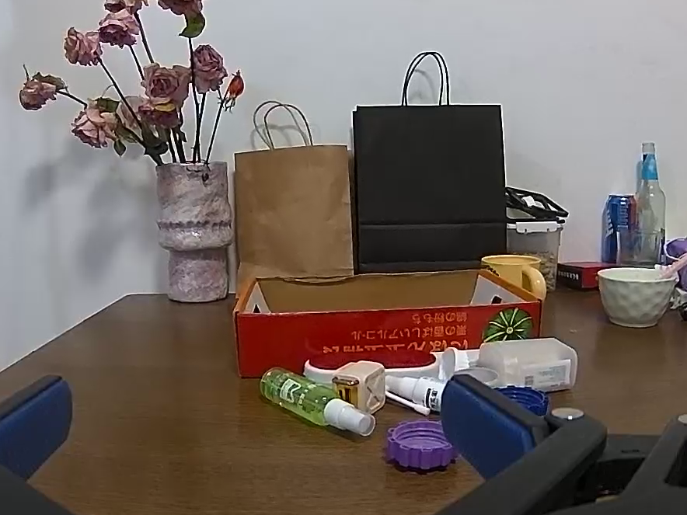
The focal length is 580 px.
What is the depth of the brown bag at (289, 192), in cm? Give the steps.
True size ≈ 20.6 cm
Opposite edges: (235, 195), (349, 190)
Size in pixels = √((349 − 235)² + (195 − 190)²) = 114 px
Distance = focal length × true size ÷ size in pixels = 580 × 20.6 ÷ 114 = 104.8 cm
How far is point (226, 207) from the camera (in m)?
1.008
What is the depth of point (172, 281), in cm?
101.4
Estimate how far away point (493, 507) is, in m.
0.067
